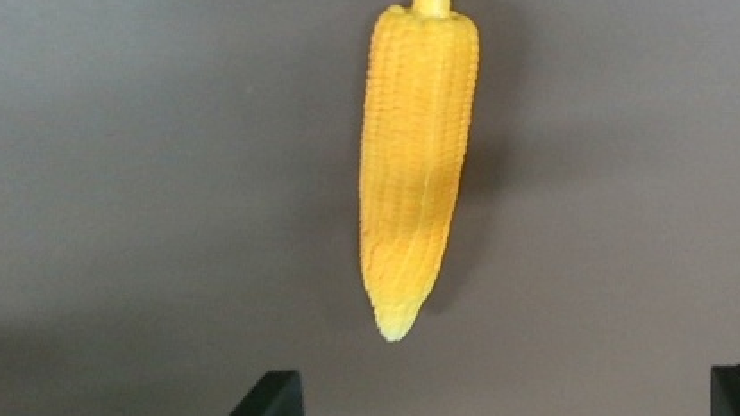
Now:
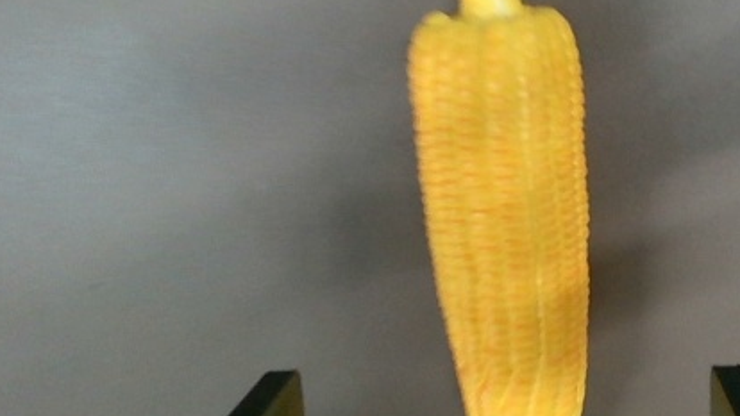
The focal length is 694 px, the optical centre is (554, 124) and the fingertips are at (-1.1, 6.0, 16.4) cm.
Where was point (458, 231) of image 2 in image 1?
[381, 141]
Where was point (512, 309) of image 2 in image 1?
[405, 196]
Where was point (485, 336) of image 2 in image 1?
[385, 211]
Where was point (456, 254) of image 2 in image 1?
[377, 156]
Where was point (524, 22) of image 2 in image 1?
[449, 24]
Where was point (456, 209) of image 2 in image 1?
[383, 128]
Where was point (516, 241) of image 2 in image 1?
[417, 154]
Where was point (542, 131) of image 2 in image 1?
[446, 91]
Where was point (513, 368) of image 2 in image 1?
[398, 235]
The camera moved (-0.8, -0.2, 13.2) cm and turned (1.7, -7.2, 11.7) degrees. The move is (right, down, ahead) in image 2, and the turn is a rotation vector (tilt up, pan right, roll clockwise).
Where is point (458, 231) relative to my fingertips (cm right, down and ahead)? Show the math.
Match in image 1: (381, 141)
Lens distortion: small
Without the rotation = (381, 141) rotated by (-1.7, 7.2, -11.7) degrees = (479, 186)
Parallax in y = 186 - 231 = -45 px
Pixels from centre = 186 - 124 = 62 px
Depth = (focal length * move down - pixels from centre * move ahead) / parallax = (694 * (-0.2) - 62 * 13.2) / (-45) = (-138.8 - 818.4) / (-45) = -957.2 / (-45) = 21.3 cm
Right of the camera = (x - centre x) * depth / focal length = (458 - 554) * 21.3 / 694 = -2.9 cm
Down from the camera = (y - centre y) * depth / focal length = (231 - 124) * 21.3 / 694 = 3.3 cm
From the fingertips = (right, down, depth) - fingertips = (-2.9, 3.3, 21.3) - (-1.1, 6.0, 16.4) = (-1.8, -2.7, 4.9) cm
Between the fingers? no
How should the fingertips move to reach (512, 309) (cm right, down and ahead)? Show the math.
Match in image 1: (405, 196)
Lens distortion: small
Without the rotation = (405, 196) rotated by (-1.7, 7.2, -11.7) degrees = (513, 235)
Parallax in y = 235 - 309 = -74 px
Pixels from centre = 235 - 124 = 111 px
Depth = (focal length * move down - pixels from centre * move ahead) / parallax = (694 * (-0.2) - 111 * 13.2) / (-74) = (-138.8 - 1465.2) / (-74) = -1604 / (-74) = 21.7 cm
Right of the camera = (x - centre x) * depth / focal length = (512 - 554) * 21.7 / 694 = -1.3 cm
Down from the camera = (y - centre y) * depth / focal length = (309 - 124) * 21.7 / 694 = 5.8 cm
From the fingertips = (right, down, depth) - fingertips = (-1.3, 5.8, 21.7) - (-1.1, 6.0, 16.4) = (-0.2, -0.2, 5.3) cm
Between the fingers? no
